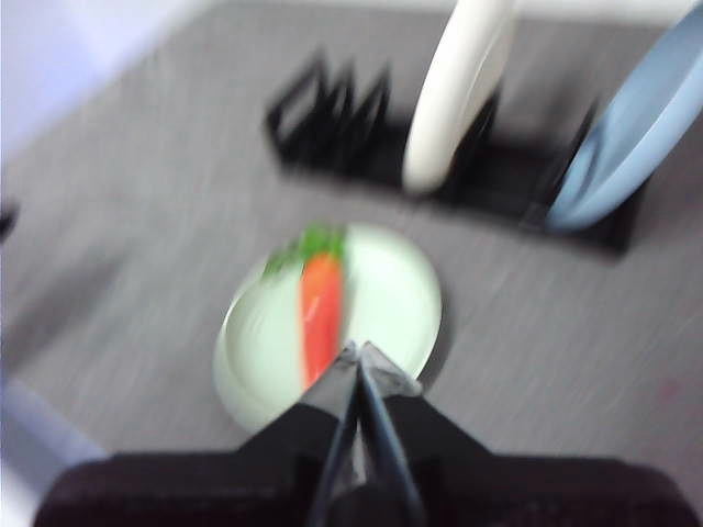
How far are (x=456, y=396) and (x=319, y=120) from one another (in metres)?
0.35

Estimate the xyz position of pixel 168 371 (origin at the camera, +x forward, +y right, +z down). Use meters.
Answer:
(0.464, -0.179, 0.103)

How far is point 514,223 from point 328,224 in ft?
0.64

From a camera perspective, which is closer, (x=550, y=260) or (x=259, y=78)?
(x=550, y=260)

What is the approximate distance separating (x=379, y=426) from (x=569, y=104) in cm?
59.3

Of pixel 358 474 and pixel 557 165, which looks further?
pixel 557 165

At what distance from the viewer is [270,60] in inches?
31.03

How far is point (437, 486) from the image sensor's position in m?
0.06

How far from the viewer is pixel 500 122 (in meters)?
0.60

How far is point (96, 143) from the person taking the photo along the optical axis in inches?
29.23

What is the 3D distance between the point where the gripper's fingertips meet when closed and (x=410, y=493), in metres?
0.06

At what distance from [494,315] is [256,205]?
0.31 m

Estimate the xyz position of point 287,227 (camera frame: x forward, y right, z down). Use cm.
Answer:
(55.6, -8.2, -3.8)

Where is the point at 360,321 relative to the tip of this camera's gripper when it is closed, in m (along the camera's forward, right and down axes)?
(0.325, 0.001, 0.029)

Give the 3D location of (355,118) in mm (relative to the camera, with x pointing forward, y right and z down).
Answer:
(541, -6, -157)

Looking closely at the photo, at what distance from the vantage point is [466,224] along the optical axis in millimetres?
510

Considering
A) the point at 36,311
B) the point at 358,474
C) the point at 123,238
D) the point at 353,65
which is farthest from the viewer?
the point at 353,65

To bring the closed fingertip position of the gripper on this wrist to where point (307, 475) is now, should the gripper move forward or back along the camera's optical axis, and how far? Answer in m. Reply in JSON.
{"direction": "back", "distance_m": 0.069}

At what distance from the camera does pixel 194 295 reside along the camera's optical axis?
0.52 metres

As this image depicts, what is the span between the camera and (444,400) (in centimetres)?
39.8

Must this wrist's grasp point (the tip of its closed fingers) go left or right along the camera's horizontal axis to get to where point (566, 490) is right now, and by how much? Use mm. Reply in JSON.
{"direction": "right", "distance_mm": 22}

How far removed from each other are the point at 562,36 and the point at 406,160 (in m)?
0.39

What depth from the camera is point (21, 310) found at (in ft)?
1.80

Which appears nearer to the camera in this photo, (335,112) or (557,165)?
(557,165)

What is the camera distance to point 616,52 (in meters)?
0.63

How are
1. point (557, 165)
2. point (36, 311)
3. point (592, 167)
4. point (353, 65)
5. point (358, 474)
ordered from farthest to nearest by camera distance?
1. point (353, 65)
2. point (36, 311)
3. point (557, 165)
4. point (592, 167)
5. point (358, 474)

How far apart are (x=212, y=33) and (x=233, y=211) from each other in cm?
46.6
